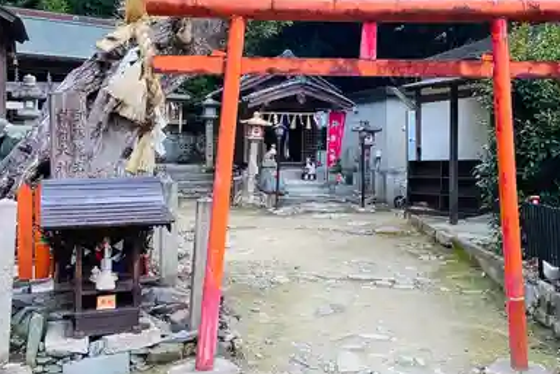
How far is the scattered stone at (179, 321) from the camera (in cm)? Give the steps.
Endpoints: (179, 309), (179, 331)
True size: about 24.1 cm
Apparent size = 331 - 309 = 22 px
Focal length: about 600 px
Depth = focal length * true size / apparent size = 600 * 24.1 / 22 = 657.3 cm
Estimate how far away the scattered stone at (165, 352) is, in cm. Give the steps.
Endpoints: (146, 354), (184, 352)
True size: about 37.6 cm
Apparent size = sqrt((184 - 146)^2 + (354 - 352)^2) = 38 px
Depth = focal length * true size / apparent size = 600 * 37.6 / 38 = 593.7 cm
